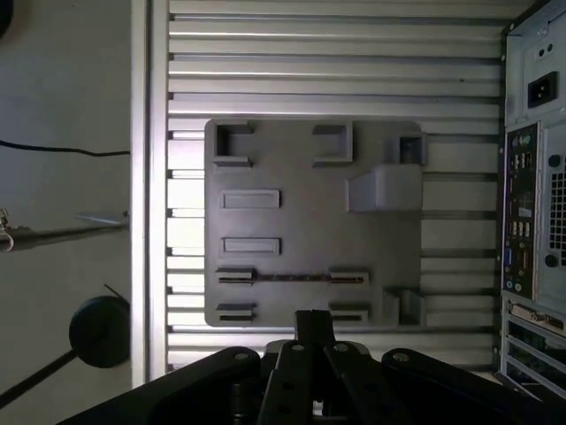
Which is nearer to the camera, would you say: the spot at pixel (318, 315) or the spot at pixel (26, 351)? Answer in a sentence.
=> Of the spot at pixel (318, 315) and the spot at pixel (26, 351), nearest the camera position is the spot at pixel (318, 315).
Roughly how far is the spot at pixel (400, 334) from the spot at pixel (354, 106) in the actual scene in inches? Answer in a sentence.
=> The spot at pixel (354, 106) lies at a distance from the spot at pixel (400, 334) of about 9.3 inches.
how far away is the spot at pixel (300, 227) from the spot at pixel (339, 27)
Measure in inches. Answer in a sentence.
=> The vector from the spot at pixel (339, 27) to the spot at pixel (300, 227) has a length of 8.1 inches.
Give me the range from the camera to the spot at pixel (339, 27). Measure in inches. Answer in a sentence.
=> The spot at pixel (339, 27) lies at roughly 13.8 inches from the camera.
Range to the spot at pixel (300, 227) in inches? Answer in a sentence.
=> The estimated depth of the spot at pixel (300, 227) from the camera is 13.7 inches.
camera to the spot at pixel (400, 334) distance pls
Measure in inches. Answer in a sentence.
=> From where the picture was taken, the spot at pixel (400, 334) is about 14.0 inches away.
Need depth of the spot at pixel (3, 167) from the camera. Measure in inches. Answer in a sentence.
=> Seen from the camera, the spot at pixel (3, 167) lies at a depth of 45.6 inches.
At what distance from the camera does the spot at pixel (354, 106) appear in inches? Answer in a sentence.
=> The spot at pixel (354, 106) lies at roughly 13.9 inches from the camera.
